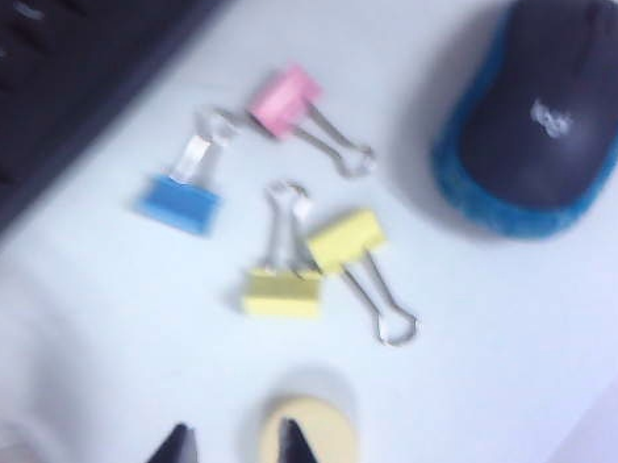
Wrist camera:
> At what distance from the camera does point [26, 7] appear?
~0.21 metres
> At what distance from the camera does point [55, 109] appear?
~0.21 metres
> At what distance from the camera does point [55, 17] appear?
~0.21 metres
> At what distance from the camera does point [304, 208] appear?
~0.22 metres
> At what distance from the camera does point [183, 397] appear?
~0.21 metres
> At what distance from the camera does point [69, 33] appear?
~0.21 metres
